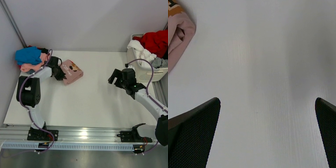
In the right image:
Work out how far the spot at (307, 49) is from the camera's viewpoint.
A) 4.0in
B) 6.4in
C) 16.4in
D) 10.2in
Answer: D
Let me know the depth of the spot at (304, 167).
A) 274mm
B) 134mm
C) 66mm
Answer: A
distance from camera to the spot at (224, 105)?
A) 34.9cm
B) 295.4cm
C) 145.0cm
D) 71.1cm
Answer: A
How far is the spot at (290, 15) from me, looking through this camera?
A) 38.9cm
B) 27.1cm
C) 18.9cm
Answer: B
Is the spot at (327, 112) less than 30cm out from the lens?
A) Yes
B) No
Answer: A
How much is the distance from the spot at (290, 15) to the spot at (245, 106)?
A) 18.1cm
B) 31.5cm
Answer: A
